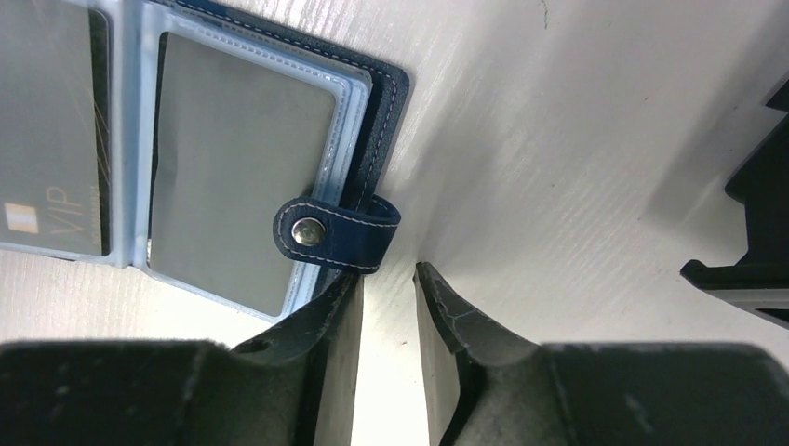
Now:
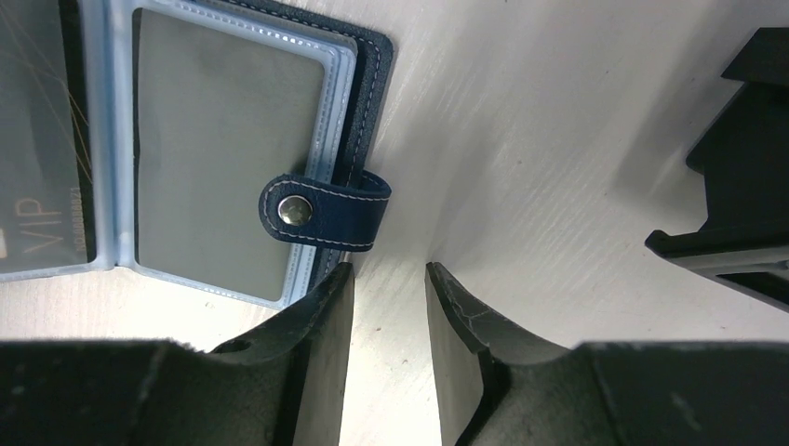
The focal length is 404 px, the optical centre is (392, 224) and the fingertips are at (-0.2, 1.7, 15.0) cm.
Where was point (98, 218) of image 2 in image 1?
[114, 218]
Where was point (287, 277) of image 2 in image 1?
[288, 294]
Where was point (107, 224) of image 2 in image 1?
[124, 225]
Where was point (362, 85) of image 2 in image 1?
[377, 115]
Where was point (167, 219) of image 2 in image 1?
[179, 229]
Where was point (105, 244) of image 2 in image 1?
[121, 243]
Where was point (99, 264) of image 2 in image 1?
[114, 260]
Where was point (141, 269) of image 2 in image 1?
[152, 273]
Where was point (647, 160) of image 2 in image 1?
[683, 186]
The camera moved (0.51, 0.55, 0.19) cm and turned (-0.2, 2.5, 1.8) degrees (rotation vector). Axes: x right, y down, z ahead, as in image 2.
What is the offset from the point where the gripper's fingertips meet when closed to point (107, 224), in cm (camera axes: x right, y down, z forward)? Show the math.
Same point in image 1: (124, 225)
Lens distortion: small
With the camera's turn undone = (124, 225) rotated by (0.2, -2.5, -1.8) degrees = (98, 233)
Parallax in x = 98 - 107 = -9 px, too small to triangulate
Depth by eye ≈ 13.5 cm
Right of the camera = (x - centre x) · depth / focal length = (107 - 392) · 13.5 / 404 = -9.5 cm
Down from the camera = (y - centre y) · depth / focal length = (224 - 224) · 13.5 / 404 = 0.0 cm
Offset = (right, down, depth) - fingertips = (-9.5, 0.0, 13.5) - (-0.2, 1.7, 15.0) = (-9.3, -1.7, -1.5) cm
Is that point where the fingertips would close? no
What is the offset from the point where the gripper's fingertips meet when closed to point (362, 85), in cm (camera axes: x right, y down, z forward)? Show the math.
Same point in image 1: (377, 115)
Lens distortion: too large to triangulate
Depth by eye ≈ 11.8 cm
Right of the camera = (x - centre x) · depth / focal length = (362 - 392) · 11.8 / 404 = -0.9 cm
Down from the camera = (y - centre y) · depth / focal length = (85 - 224) · 11.8 / 404 = -4.1 cm
Offset = (right, down, depth) - fingertips = (-0.9, -4.1, 11.8) - (-0.2, 1.7, 15.0) = (-0.7, -5.8, -3.2) cm
Is that point where the fingertips would close? no
